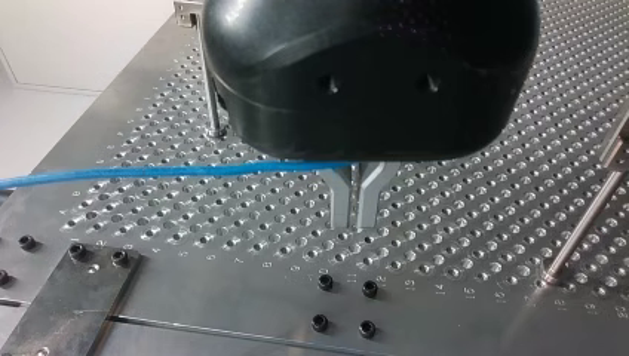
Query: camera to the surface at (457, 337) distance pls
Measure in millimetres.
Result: That's 283 mm.
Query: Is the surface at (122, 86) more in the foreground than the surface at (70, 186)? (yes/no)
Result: No.
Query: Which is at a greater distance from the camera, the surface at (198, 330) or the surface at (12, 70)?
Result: That would be the surface at (12, 70).
